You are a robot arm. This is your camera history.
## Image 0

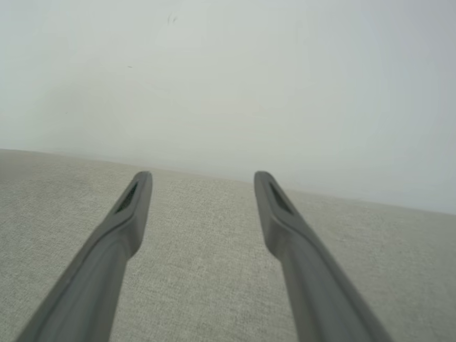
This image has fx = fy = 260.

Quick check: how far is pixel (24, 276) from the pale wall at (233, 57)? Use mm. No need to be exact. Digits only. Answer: 468
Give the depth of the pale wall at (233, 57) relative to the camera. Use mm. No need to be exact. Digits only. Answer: 496
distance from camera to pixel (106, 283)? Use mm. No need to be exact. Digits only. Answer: 66
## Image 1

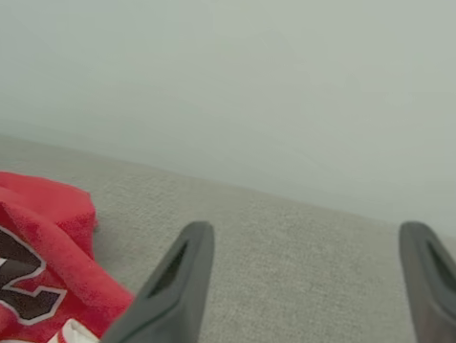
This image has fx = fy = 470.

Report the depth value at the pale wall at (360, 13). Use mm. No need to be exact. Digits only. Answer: 498
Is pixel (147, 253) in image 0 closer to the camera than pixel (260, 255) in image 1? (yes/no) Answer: Yes
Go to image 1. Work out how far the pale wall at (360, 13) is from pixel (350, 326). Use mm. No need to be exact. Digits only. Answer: 353
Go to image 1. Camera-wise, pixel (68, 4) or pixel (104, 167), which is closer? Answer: pixel (104, 167)
